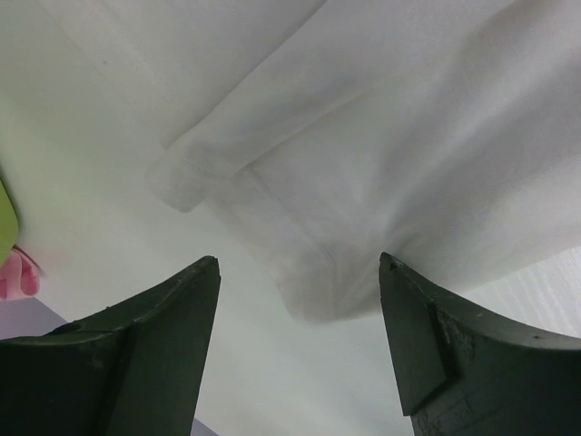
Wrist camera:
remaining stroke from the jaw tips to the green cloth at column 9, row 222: 64 mm
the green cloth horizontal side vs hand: left
